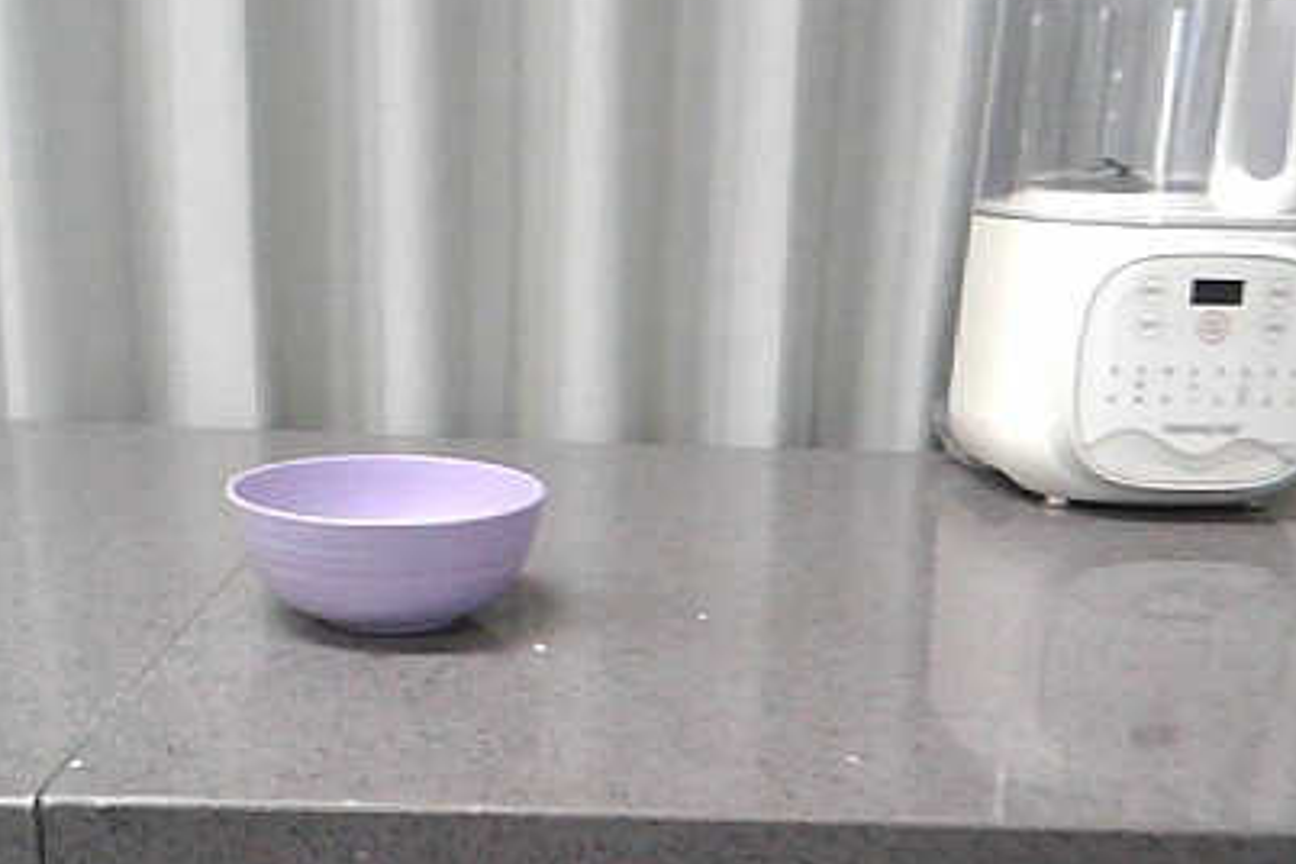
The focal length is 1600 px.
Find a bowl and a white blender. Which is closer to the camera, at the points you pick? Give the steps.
Bowl: pixel (375, 543), depth: about 63.2 cm
White blender: pixel (1149, 311), depth: about 90.4 cm
Depths: 63.2 < 90.4
Closer to the camera: bowl
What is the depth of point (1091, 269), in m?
0.91
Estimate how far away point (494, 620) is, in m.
0.71
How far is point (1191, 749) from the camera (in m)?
0.59
